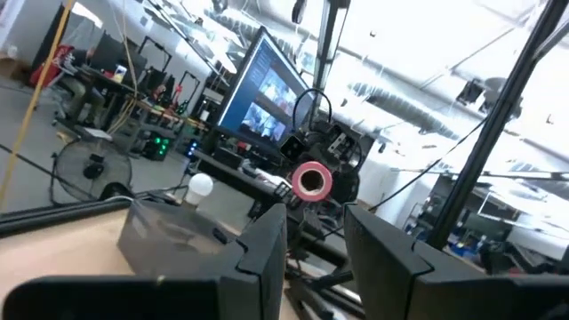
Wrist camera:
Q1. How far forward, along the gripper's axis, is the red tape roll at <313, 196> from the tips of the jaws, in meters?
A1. Something like 0.317 meters.

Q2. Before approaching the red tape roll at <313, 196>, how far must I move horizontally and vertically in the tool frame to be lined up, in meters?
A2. It's 0.031 meters right and 0.150 meters down.

